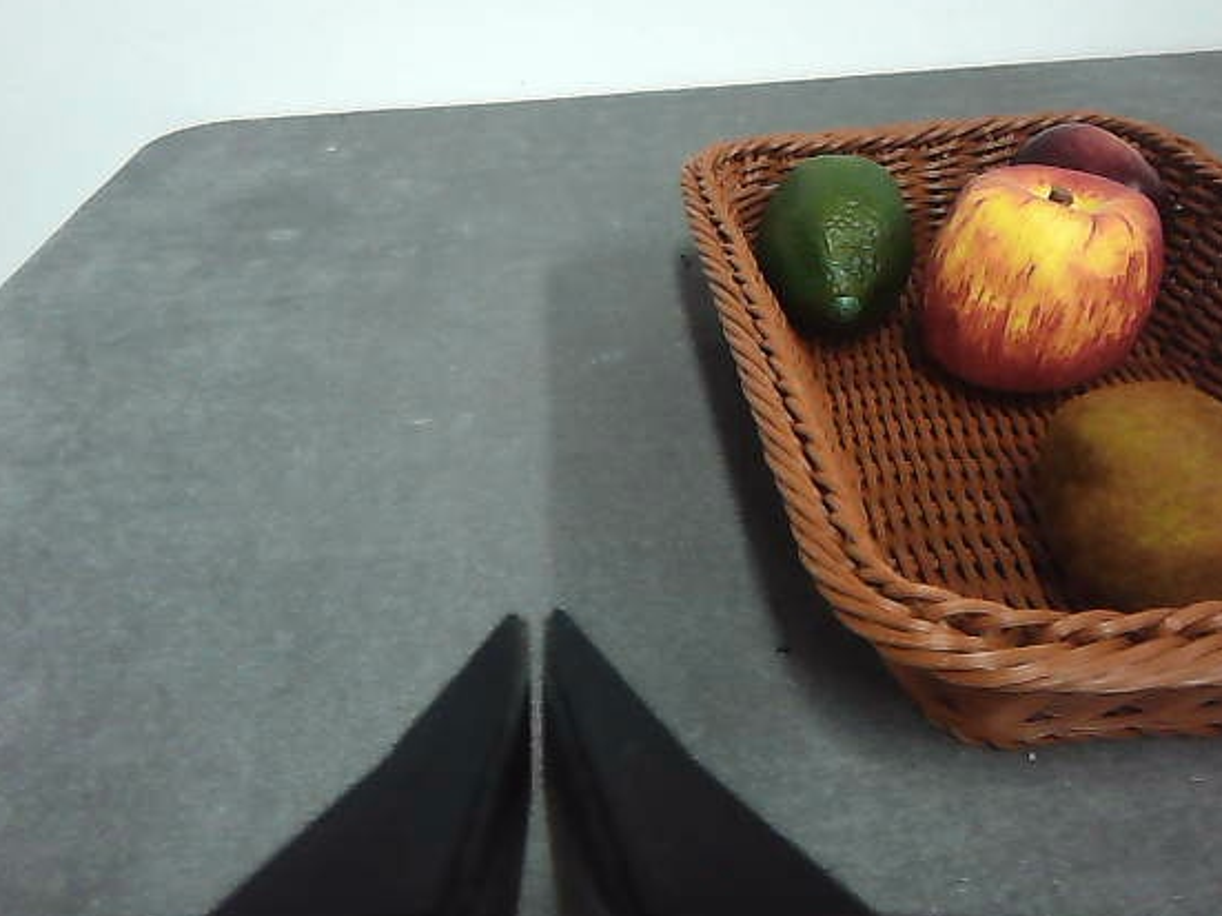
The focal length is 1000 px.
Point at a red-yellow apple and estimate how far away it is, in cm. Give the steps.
Pixel: (1045, 256)
Edge pixels: (1020, 391), (1064, 169)
Size in pixels = √((1064 − 1020)² + (391 − 169)²) = 226 px
Physical size ≈ 7.4 cm
Depth = focal length × physical size ÷ size in pixels = 1000 × 7.4 ÷ 226 = 32.7 cm
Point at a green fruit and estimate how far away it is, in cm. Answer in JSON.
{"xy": [834, 233], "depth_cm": 35.3}
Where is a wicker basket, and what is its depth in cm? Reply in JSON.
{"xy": [899, 464], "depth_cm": 31.6}
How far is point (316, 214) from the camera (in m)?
0.553
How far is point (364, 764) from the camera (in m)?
0.246
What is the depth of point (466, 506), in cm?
32.7
